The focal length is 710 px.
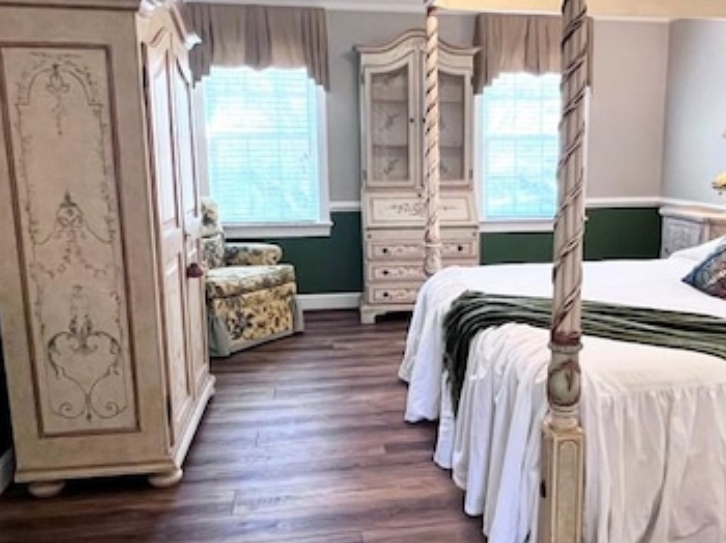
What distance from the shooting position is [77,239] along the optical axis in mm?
2817

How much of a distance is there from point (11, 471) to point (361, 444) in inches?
56.6

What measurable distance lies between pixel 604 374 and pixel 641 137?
438 centimetres

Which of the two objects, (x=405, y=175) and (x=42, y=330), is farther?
(x=405, y=175)

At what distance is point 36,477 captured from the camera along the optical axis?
9.58 feet

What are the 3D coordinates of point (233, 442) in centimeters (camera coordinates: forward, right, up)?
(338, -59, -80)

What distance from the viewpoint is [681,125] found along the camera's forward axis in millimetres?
5534

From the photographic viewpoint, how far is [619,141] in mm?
5843

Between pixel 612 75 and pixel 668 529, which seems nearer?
pixel 668 529

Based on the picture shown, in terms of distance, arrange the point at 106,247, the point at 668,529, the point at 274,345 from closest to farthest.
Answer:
the point at 668,529 < the point at 106,247 < the point at 274,345

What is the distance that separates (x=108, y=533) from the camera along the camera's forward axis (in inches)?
104

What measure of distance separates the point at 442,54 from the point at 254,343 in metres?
2.61

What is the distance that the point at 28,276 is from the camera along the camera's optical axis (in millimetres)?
2809

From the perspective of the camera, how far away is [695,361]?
6.98 feet

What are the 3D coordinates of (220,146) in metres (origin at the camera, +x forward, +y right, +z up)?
(5.71, -1.07, 0.97)

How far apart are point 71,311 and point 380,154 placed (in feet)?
10.6

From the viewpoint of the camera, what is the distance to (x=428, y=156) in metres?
3.99

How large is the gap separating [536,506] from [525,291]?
4.06ft

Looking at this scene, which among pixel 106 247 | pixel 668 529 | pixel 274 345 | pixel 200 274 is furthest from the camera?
pixel 274 345

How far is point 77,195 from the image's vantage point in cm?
279

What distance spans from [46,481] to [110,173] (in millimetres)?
1239

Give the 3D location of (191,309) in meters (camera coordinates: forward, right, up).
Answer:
(3.66, -0.83, -0.19)

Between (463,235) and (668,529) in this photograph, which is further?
(463,235)
